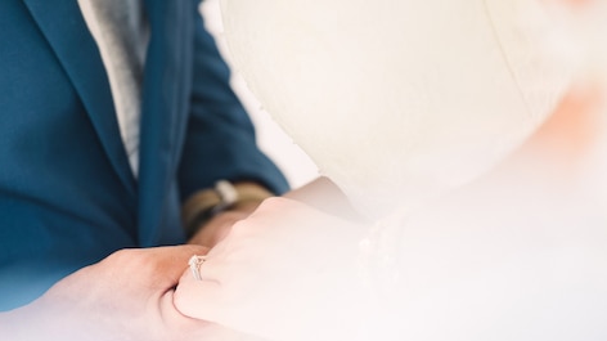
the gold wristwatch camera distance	0.86 meters
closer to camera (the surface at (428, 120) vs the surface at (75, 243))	the surface at (428, 120)
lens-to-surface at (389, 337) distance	0.68 meters
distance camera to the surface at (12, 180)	0.71 meters
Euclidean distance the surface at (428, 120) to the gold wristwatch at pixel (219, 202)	0.31 meters
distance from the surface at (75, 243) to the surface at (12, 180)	0.07 meters
